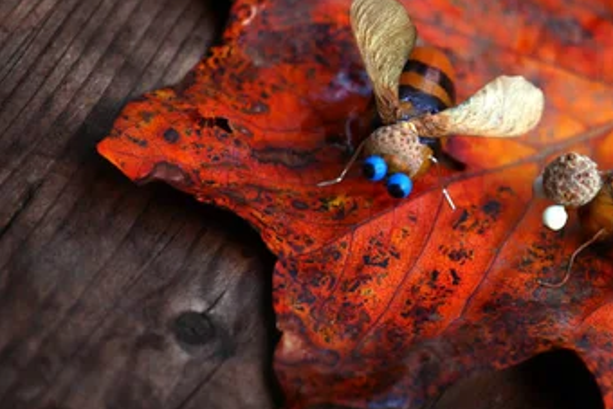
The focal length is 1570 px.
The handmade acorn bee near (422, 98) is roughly 3.4 cm across.
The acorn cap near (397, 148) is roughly 1.1 cm across.
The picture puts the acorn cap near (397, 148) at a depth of 27.6 cm.
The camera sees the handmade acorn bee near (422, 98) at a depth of 28.5 cm.
